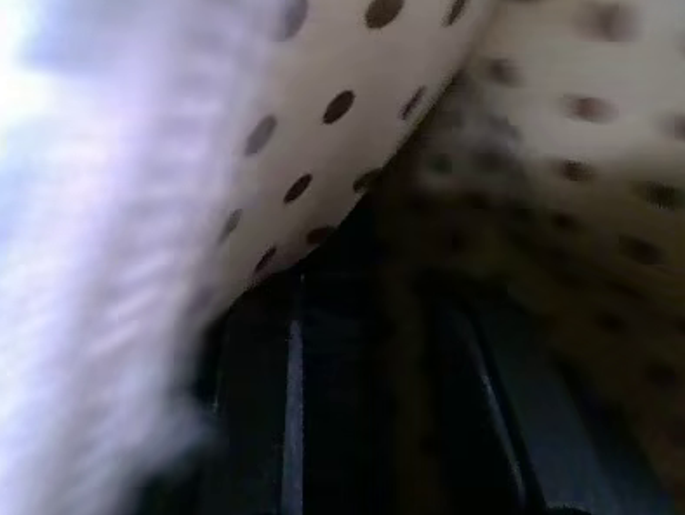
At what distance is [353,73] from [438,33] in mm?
11

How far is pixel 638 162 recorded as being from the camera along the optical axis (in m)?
0.08

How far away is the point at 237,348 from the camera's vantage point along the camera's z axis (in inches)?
2.82

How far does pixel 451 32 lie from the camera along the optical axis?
0.08m

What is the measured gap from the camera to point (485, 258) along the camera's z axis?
0.10 m

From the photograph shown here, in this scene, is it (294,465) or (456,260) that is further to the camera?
(456,260)

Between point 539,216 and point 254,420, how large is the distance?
4.7 centimetres

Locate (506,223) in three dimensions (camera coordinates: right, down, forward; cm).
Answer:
(2.3, -0.5, 9.5)

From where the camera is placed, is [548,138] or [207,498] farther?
[548,138]

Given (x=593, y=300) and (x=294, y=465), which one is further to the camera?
(x=593, y=300)

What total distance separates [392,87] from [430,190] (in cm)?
2.5

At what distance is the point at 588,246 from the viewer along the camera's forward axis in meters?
0.09

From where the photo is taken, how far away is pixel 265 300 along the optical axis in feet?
0.26

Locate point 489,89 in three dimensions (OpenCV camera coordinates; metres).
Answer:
(0.018, -0.021, 0.085)

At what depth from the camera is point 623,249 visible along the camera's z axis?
0.276ft

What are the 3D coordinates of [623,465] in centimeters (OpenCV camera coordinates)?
(2.6, 1.9, 6.3)

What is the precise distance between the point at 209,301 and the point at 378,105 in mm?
30

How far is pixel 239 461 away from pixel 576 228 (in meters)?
0.05

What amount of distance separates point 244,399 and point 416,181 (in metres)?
0.05

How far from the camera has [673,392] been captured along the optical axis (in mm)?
82

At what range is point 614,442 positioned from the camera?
66mm
